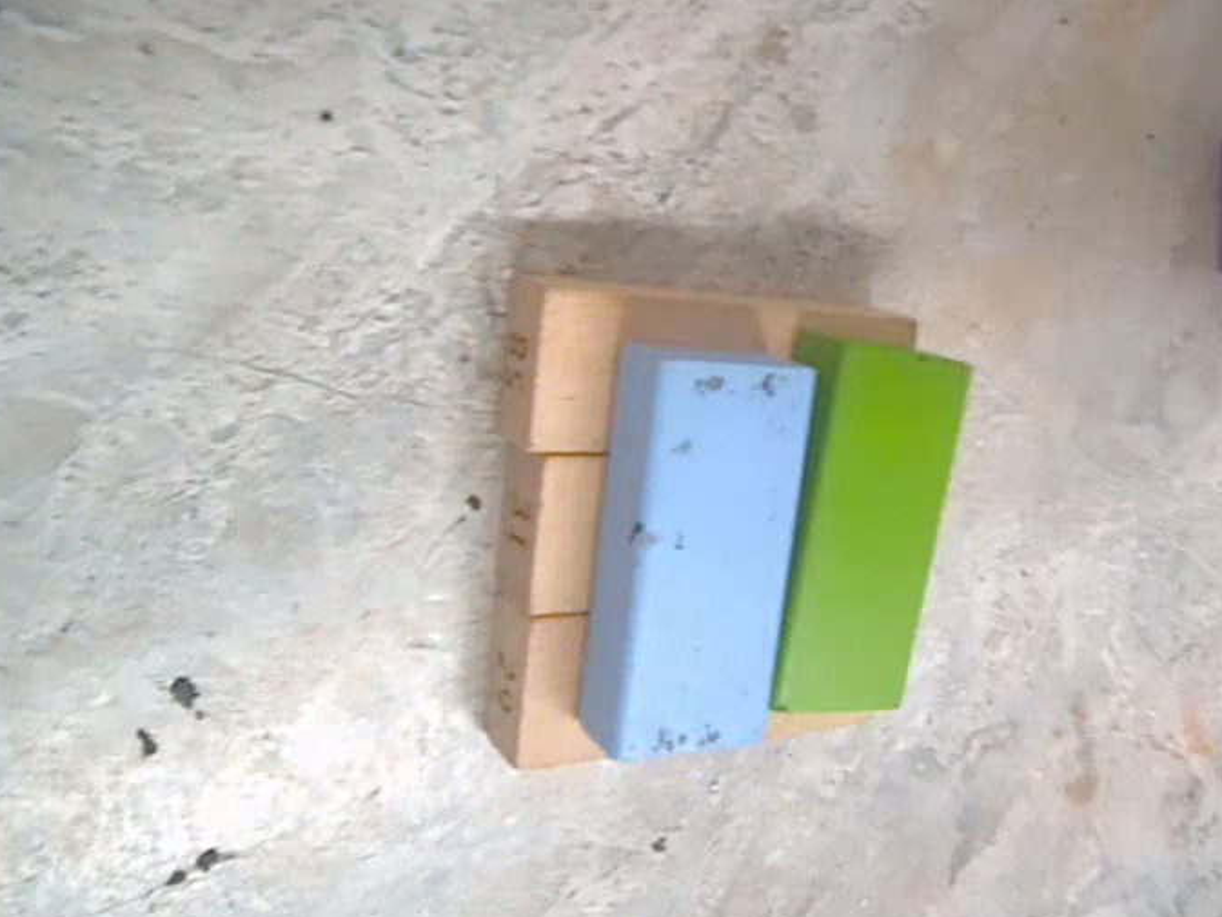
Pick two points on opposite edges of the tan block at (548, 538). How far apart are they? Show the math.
Real size: about 2.5 cm
Edges: (541, 617), (556, 454)
Size in pixels = sqrt((556 - 541)^2 + (617 - 454)^2) = 164 px
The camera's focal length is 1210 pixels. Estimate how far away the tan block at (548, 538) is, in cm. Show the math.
Depth = focal length * real size / size in pixels = 1210 * 2.5 / 164 = 18.4 cm
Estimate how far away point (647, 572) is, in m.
0.187
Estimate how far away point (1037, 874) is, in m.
0.302
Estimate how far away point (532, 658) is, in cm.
19.6
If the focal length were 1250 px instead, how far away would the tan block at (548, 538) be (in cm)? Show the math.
Depth = focal length * real size / size in pixels = 1250 * 2.5 / 164 = 19.1 cm
